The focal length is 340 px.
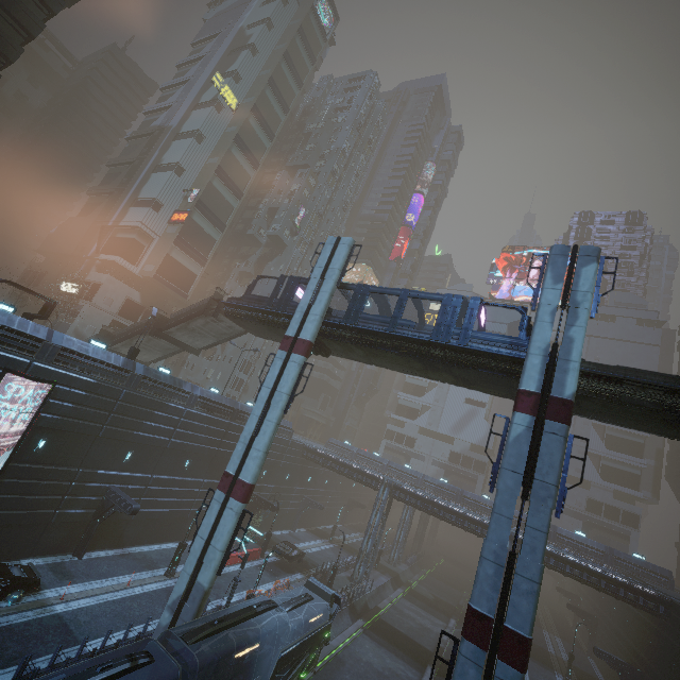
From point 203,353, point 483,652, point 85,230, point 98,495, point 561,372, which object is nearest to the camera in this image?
point 483,652

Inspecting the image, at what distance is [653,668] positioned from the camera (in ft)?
97.3

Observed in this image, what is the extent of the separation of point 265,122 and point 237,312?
4079 centimetres

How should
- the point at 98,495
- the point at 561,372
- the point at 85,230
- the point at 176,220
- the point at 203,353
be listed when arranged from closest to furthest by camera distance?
1. the point at 561,372
2. the point at 98,495
3. the point at 176,220
4. the point at 85,230
5. the point at 203,353

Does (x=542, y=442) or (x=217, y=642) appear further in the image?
(x=217, y=642)

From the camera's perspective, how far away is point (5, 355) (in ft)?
63.9

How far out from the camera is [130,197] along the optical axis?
1853 inches

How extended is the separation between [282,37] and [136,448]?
6493 centimetres

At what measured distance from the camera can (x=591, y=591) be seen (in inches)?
2077

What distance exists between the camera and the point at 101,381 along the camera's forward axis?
24.5 metres

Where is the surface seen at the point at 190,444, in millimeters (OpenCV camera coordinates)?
(-13865, 9720, 31578)

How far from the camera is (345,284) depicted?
23875 mm

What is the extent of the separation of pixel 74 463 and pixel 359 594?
30011 mm

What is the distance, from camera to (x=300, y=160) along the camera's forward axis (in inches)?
2653

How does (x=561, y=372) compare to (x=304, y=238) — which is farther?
(x=304, y=238)

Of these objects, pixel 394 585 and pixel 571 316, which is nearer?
pixel 571 316

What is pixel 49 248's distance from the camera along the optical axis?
51531 mm

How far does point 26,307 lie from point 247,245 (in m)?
34.3

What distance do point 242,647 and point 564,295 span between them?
72.6 ft

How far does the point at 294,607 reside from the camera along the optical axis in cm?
1995

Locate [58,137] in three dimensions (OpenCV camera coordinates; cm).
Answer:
(-6406, -4614, 7750)

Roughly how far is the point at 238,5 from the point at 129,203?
151ft

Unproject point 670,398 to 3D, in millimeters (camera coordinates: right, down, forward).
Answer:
(13917, 2480, 14297)
